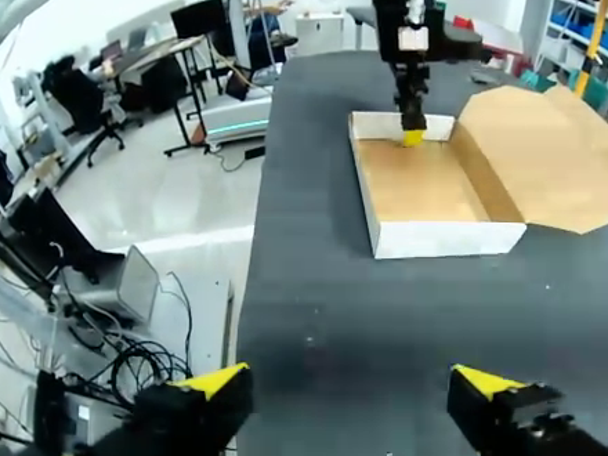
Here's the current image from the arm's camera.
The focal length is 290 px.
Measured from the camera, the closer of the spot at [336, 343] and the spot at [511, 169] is the spot at [336, 343].
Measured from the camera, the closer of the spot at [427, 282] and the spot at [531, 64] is the spot at [427, 282].
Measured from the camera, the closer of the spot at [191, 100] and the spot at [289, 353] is the spot at [289, 353].
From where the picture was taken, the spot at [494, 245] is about 22.6 cm away.
